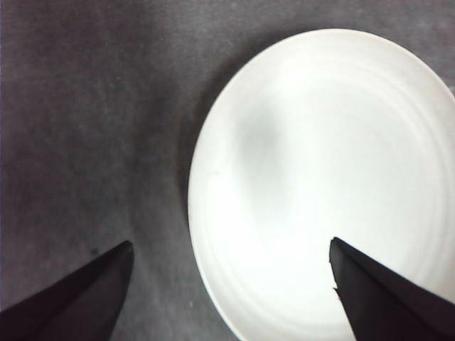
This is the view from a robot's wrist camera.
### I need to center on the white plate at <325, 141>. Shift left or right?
right

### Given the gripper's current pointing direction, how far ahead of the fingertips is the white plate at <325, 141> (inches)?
3.9

